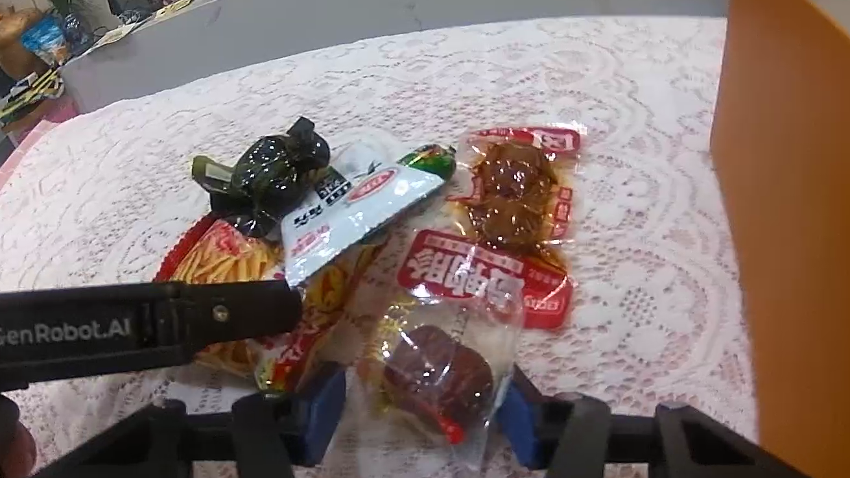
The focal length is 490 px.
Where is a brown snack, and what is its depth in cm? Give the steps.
Location: (437, 378)
Edge pixels: (395, 349), (485, 412)
Size in the image = √((485 − 395)² + (412 − 349)²) = 110 px
Real size ≈ 3.2 cm
Depth = focal length × real size / size in the image = 490 × 3.2 / 110 = 14.3 cm
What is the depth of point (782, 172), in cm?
12.9
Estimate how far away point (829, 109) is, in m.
0.093
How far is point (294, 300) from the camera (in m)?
0.154
